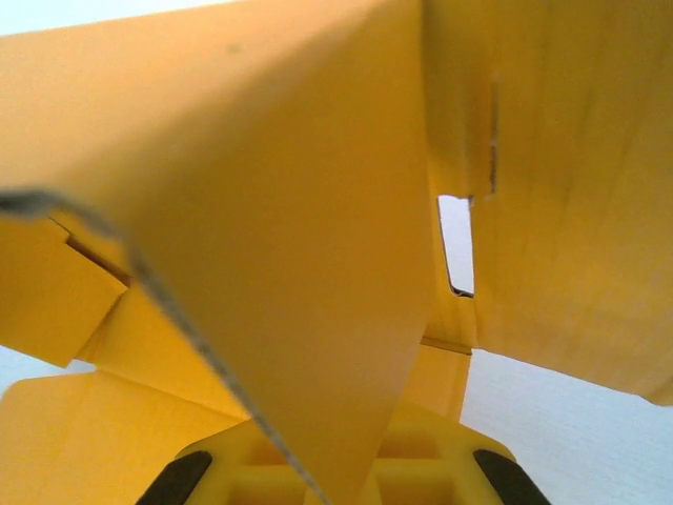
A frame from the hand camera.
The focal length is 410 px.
Q1. From the camera, how far is the point at [503, 436]?
A1. 16.1 centimetres

Q2. How far does the point at [532, 376] lie from the point of view of this shot?
A2. 16.7 centimetres

Q3. Quick one: depth of the point at [536, 450]?
A3. 15.7 centimetres

Q4. If you stretched a string from the point at [550, 485] straight to the point at [565, 446], how long would it be?
A4. 1.5 centimetres

Q5. Is the point at [441, 440] nearer to the point the photo was taken from than the point at [550, 485]? Answer yes or no.
A5. Yes

Q6. Guess how far the point at [488, 428] is from the lens.
A6. 16.3 centimetres

Q7. Where along the depth axis is the point at [565, 446], counting from the camera?
A7. 15.6 centimetres

Q8. how far is it the point at [488, 428] to the point at [441, 440]
A8. 11.3 centimetres

